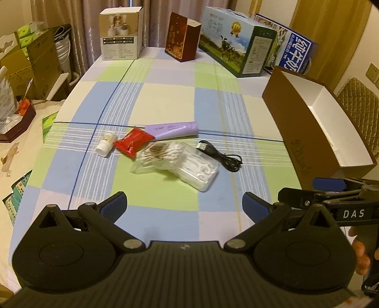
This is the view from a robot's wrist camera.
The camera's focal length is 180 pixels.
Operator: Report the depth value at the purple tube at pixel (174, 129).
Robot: about 356 mm
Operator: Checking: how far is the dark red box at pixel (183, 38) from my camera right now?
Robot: about 491 mm
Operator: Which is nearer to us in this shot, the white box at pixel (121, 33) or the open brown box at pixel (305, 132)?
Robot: the open brown box
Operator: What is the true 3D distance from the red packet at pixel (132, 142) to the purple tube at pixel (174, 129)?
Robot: about 89 mm
